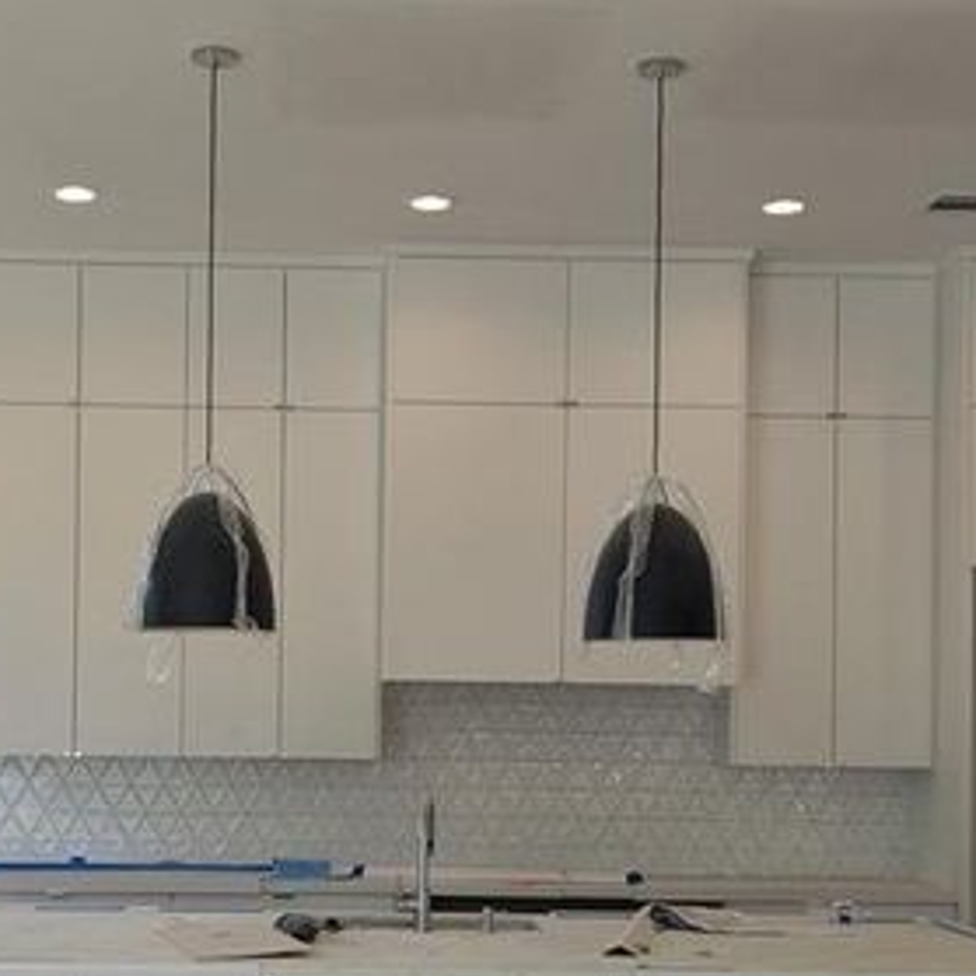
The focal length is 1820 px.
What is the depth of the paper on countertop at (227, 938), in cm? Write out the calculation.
Edge pixels: (170, 944), (309, 944)
True span ~ 33.1 cm
Span in the image = 309 - 170 = 139 px
Depth = focal length * true span / span in the image = 1820 * 33.1 / 139 = 433.4 cm
